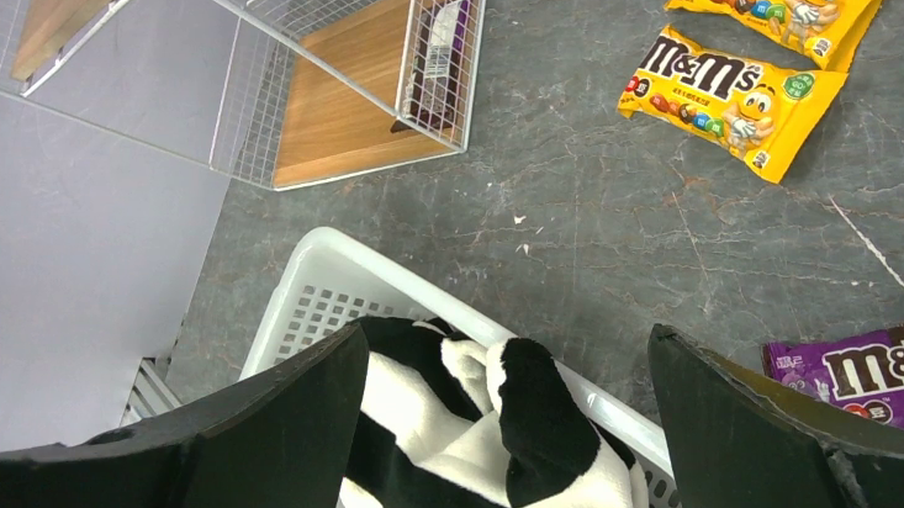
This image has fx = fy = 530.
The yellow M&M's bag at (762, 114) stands 0.028 m high.
